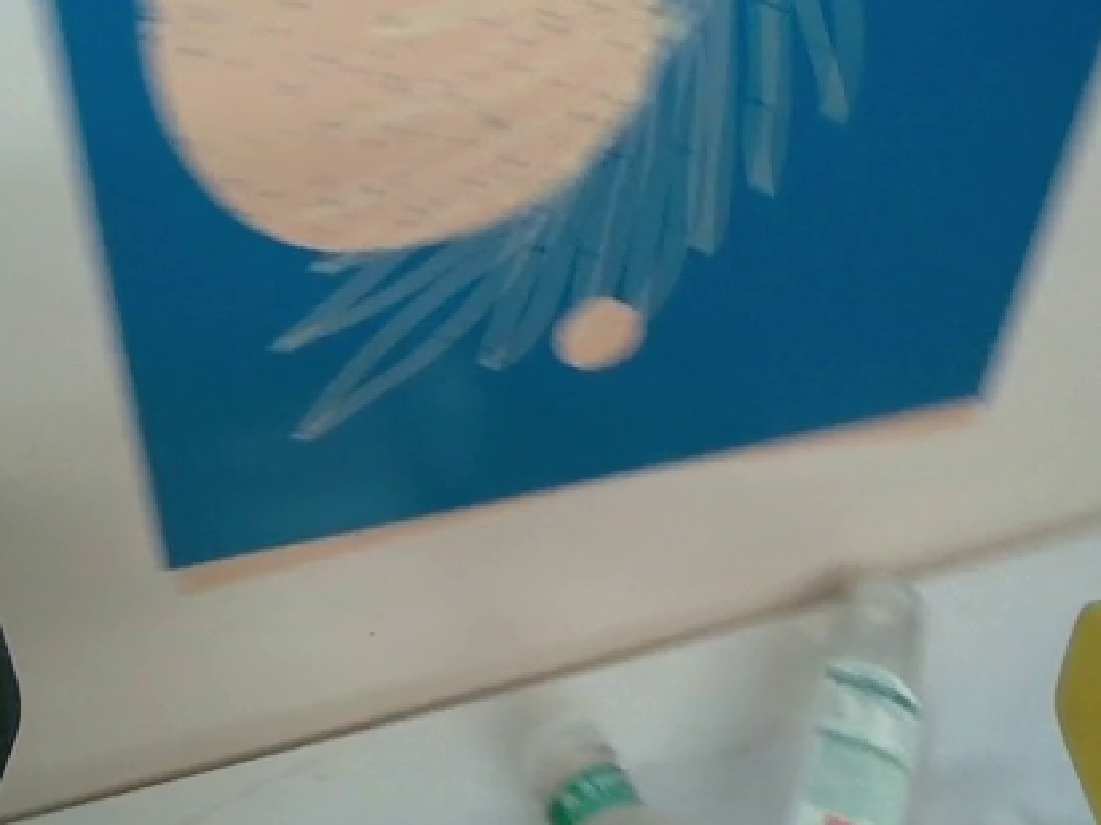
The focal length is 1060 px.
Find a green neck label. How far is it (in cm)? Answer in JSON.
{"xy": [601, 788], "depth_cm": 45.0}
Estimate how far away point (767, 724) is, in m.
0.531
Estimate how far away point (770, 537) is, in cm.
56.0
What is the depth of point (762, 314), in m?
0.470
